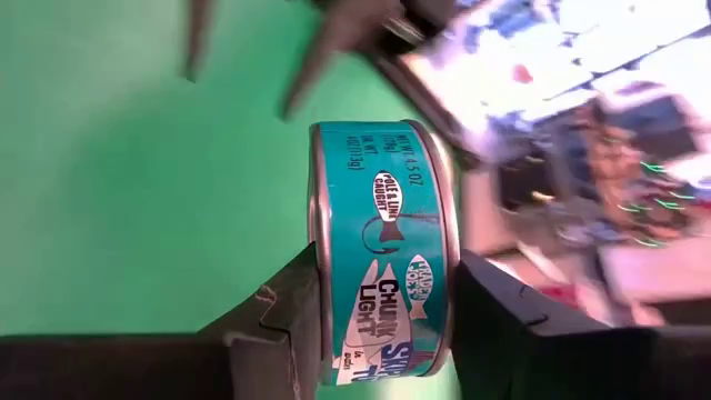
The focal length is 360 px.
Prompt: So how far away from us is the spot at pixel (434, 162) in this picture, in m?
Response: 0.10 m

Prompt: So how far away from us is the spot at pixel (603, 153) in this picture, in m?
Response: 3.13 m

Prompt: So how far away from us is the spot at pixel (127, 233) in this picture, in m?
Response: 0.25 m

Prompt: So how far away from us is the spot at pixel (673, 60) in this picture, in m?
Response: 3.01 m

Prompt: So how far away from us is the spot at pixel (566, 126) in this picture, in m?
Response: 3.34 m

